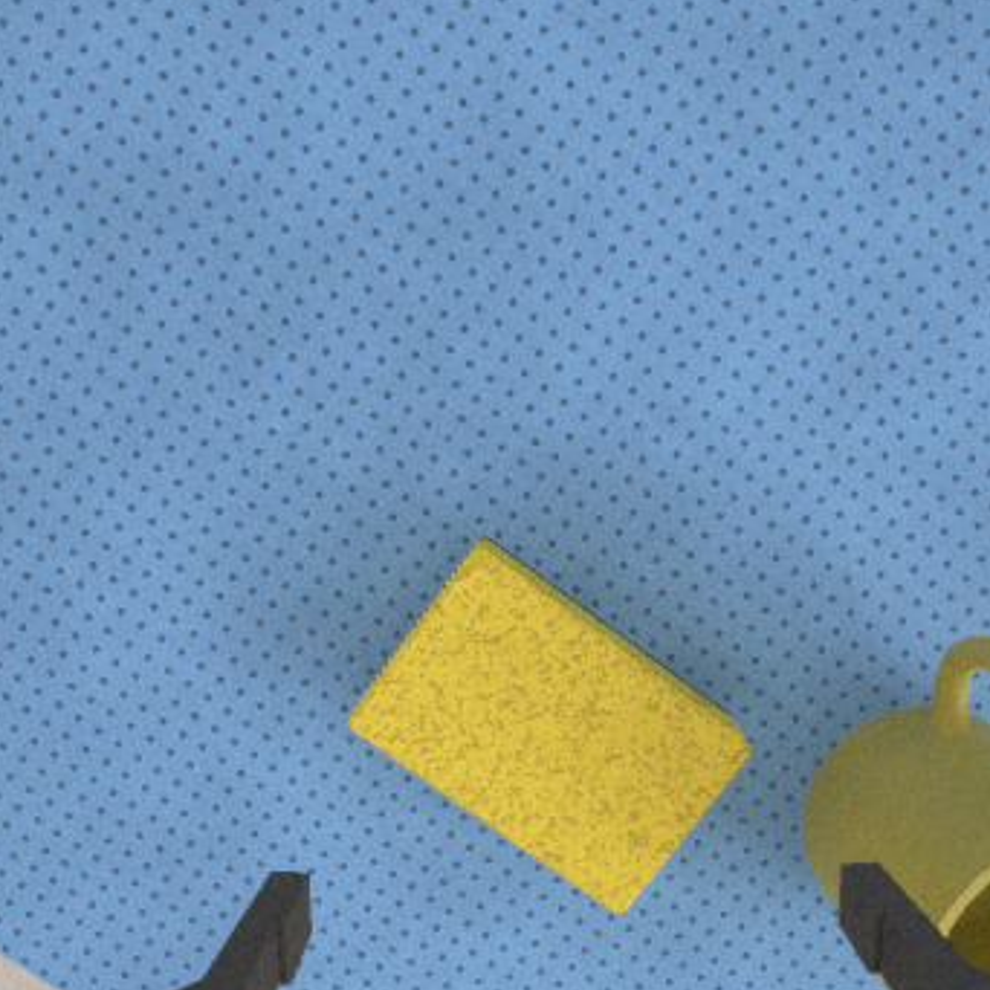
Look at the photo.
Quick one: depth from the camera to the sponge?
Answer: 252 mm
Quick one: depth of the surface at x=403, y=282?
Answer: 265 mm
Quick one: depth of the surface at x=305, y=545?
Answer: 276 mm
